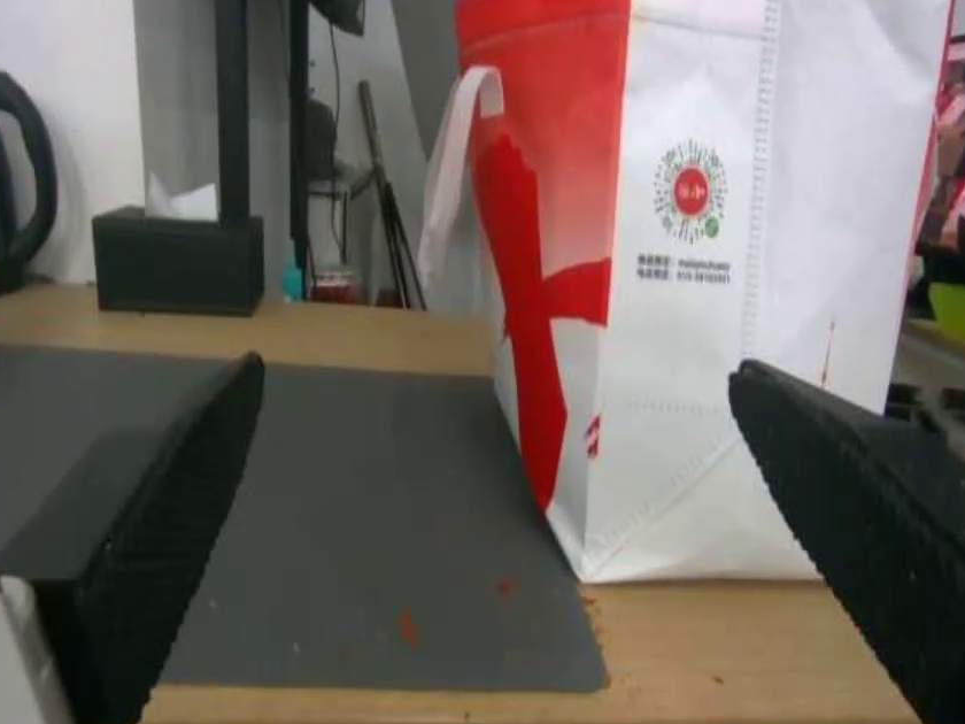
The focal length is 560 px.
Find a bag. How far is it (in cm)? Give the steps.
Location: (699, 141)
Endpoints: (422, 237), (903, 296)
Size in pixels = sqrt((903 - 422)**2 + (296 - 237)**2) = 485 px
Real size ~ 30.4 cm
Distance = focal length * real size / size in pixels = 560 * 30.4 / 485 = 35.1 cm
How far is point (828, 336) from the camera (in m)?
0.337
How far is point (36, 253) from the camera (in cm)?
79.6
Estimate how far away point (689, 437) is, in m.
0.342
